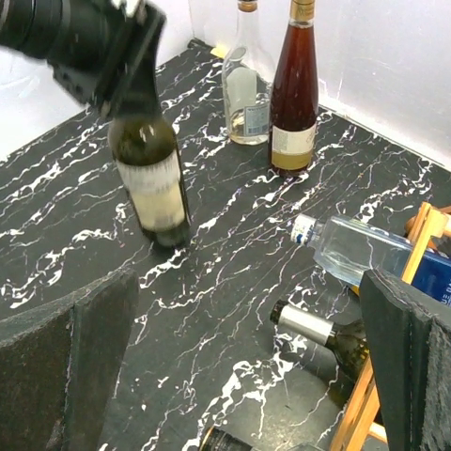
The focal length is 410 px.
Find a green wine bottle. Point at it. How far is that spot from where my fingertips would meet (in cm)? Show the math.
Where the fingertips would meet: pixel (249, 278), depth ~ 14.9 cm
Green wine bottle: pixel (142, 138), depth ~ 41.0 cm
Ahead = object depth - fingertip depth = 41.0 - 14.9 = 26.1 cm
Right of the fingertips ~ -12.2 cm
Down from the fingertips ~ -11.0 cm
Straight-line distance = sqrt(ahead**2 + right**2 + down**2) = sqrt(26.1**2 + (-12.2)**2 + (-11.0)**2) = 30.8 cm
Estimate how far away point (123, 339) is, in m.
0.14
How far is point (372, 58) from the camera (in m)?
0.72
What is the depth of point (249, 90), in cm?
65.8
